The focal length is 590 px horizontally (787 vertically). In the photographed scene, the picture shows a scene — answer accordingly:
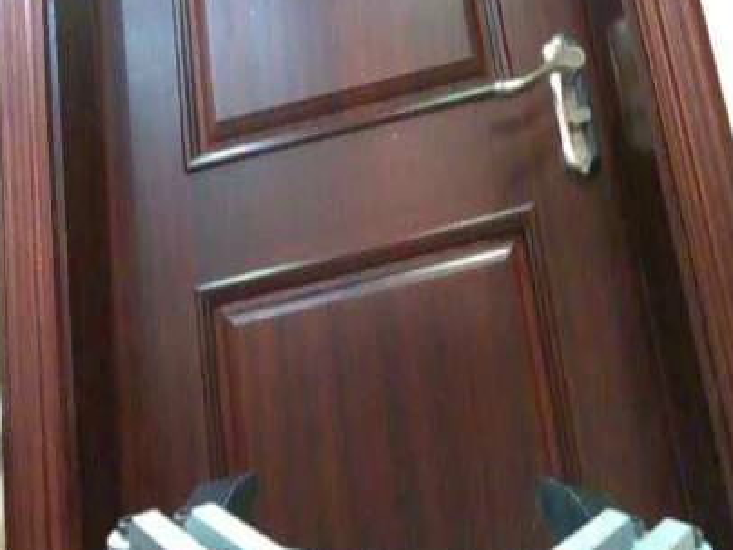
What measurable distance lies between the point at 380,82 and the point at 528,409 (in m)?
0.37

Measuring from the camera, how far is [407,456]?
700 millimetres

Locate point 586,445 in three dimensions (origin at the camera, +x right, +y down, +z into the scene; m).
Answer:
(0.258, 0.149, 0.686)

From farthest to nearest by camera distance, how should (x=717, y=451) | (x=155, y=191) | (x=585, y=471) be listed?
(x=155, y=191) > (x=585, y=471) > (x=717, y=451)

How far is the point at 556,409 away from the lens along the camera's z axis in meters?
0.69

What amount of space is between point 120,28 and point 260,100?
0.22 m

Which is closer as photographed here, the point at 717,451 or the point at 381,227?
the point at 717,451

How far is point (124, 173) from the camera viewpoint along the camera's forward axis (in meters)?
0.79

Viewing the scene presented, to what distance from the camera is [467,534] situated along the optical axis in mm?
679

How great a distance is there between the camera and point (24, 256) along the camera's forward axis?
0.67 metres

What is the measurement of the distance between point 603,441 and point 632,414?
42 millimetres

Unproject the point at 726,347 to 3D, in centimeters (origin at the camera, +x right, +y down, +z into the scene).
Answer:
(36.1, 5.4, 58.7)

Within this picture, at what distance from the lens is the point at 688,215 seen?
61.9cm

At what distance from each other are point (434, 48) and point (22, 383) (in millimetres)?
581

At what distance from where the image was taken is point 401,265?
2.423 ft

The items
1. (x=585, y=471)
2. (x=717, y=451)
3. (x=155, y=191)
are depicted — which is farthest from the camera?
(x=155, y=191)

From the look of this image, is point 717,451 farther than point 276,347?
No

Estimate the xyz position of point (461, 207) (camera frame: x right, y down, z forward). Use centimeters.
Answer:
(12.0, -6.4, 74.5)

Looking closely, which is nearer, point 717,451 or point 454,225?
point 717,451

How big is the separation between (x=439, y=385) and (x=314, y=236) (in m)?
0.21

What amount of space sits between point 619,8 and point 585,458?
0.40m

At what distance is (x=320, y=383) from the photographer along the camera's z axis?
0.72 meters

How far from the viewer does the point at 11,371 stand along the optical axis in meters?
0.64
